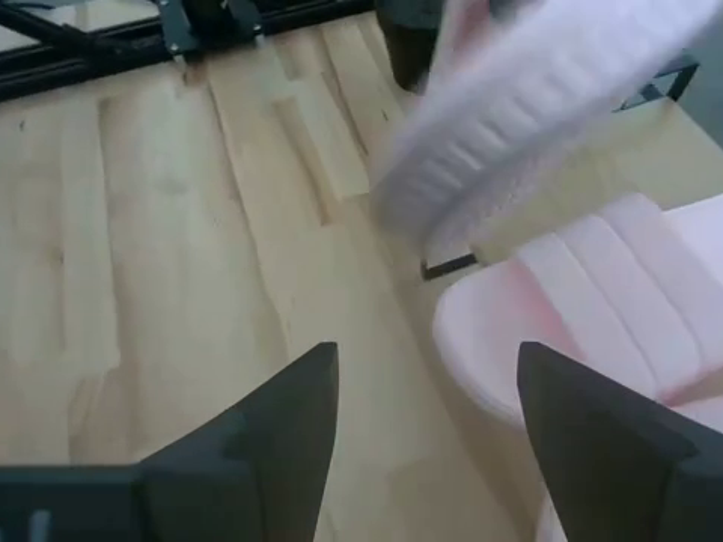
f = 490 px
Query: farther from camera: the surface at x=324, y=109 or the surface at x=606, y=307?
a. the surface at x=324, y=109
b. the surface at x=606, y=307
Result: a
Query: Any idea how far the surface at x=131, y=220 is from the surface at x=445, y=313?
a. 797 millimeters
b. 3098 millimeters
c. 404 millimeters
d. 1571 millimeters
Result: c
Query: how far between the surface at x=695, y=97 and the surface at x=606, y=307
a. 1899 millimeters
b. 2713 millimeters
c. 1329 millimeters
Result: a
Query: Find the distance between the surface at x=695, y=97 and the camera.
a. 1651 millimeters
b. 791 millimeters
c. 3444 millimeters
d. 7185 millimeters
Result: a
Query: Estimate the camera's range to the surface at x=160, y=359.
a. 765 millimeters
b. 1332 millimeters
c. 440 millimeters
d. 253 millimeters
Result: c
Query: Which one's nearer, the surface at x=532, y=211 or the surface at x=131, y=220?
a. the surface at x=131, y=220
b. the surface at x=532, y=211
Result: b
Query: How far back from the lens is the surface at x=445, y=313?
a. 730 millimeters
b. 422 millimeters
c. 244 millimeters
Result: c
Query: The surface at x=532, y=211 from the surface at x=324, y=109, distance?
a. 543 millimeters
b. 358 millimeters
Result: b
